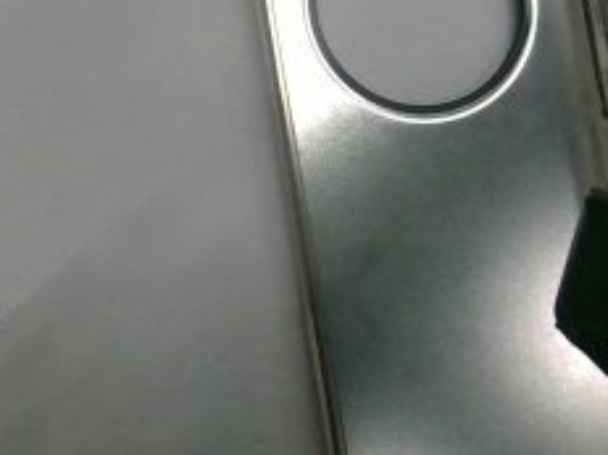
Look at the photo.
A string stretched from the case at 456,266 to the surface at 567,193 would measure 0.033 metres.
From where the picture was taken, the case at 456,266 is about 0.138 metres away.
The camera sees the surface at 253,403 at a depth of 0.127 metres.
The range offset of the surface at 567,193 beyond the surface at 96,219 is 0.020 metres.
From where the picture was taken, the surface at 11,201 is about 0.122 metres away.
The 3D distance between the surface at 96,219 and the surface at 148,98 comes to 0.030 metres.
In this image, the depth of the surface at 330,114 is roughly 0.137 metres.
